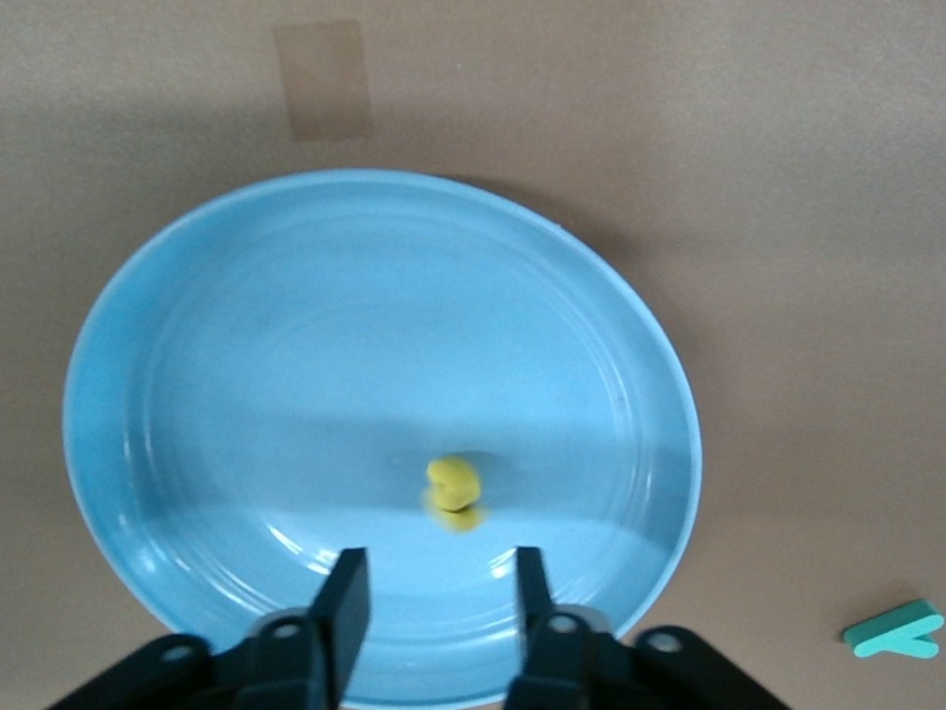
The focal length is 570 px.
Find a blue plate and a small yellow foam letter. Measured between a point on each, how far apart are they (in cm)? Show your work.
Blue plate: at (222, 370), depth ≈ 18.3 cm
Small yellow foam letter: at (454, 491), depth ≈ 19.7 cm
Gap across the image ≈ 8.5 cm
Depth gap = 19.7 - 18.3 = 1.4 cm
Distance = √(gap across the image² + depth gap²) = √(8.5² + 1.4²) = 8.6 cm
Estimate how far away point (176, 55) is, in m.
0.16
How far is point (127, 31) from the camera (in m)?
0.15
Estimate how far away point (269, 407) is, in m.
0.19
